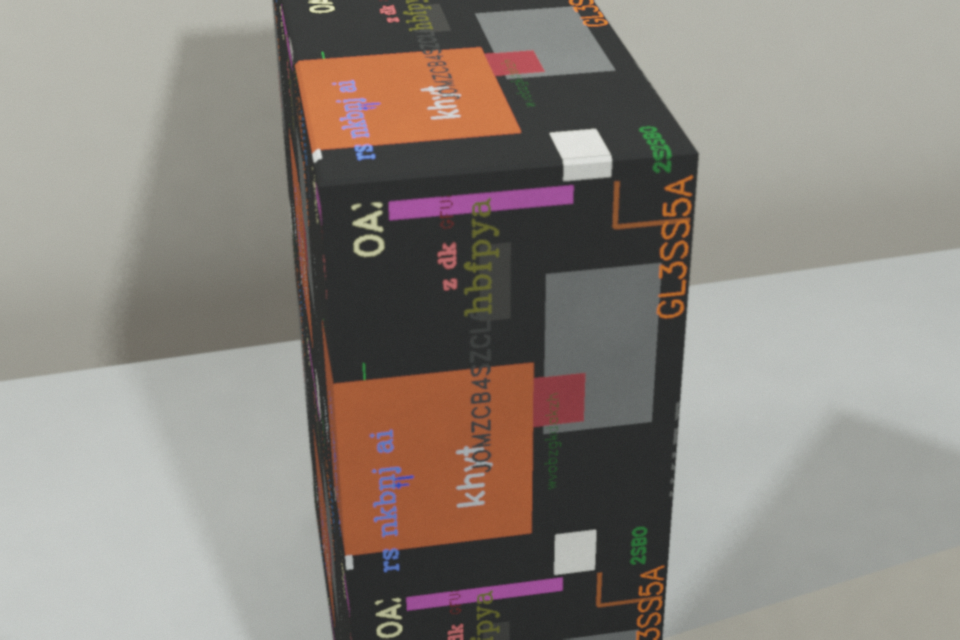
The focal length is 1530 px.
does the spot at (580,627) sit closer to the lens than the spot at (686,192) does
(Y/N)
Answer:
N
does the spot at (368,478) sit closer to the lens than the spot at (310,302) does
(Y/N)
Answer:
Y
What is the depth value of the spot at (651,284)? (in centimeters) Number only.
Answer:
28.6
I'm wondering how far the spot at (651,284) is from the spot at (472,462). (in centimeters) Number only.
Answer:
5.0
